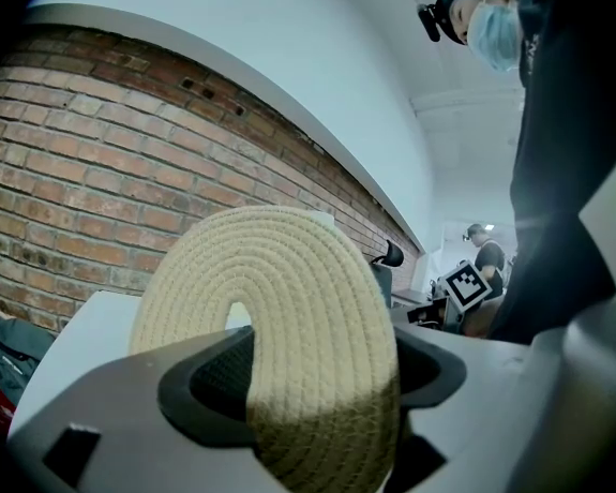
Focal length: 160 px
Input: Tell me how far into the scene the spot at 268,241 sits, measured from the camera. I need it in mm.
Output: 91
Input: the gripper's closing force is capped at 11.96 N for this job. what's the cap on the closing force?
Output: the closing force is capped at 11.96 N.
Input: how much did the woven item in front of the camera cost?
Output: the photo doesn't show a price, so i can't tell what it cost.
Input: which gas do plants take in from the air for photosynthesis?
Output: plants take in carbon dioxide for photosynthesis.
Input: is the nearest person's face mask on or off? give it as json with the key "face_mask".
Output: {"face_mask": "on"}
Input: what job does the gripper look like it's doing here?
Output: it seems to be picking up or handling a coiled, woven object at a white table.
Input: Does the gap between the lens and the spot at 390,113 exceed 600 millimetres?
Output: yes
